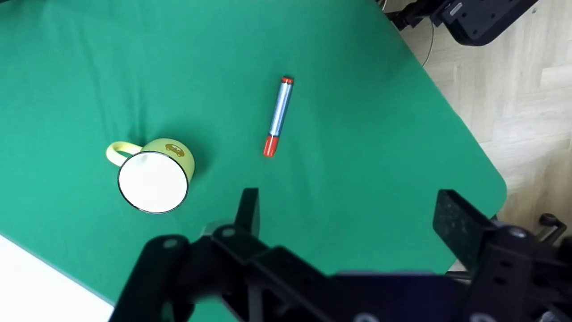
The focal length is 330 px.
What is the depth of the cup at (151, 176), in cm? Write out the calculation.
Physical size ≈ 10.2 cm
Endpoints: (149, 142), (154, 213)
Apparent size = √((154 - 149)² + (213 - 142)²) = 71 px
Distance = focal length · physical size / apparent size = 330 · 10.2 / 71 = 47.4 cm
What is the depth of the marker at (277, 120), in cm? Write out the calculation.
Physical size ≈ 13.0 cm
Endpoints: (268, 157), (288, 78)
Apparent size = √((288 - 268)² + (157 - 78)²) = 81 px
Distance = focal length · physical size / apparent size = 330 · 13.0 / 81 = 53.0 cm
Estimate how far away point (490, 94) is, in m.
1.362
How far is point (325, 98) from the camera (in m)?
0.520
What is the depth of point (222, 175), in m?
0.552
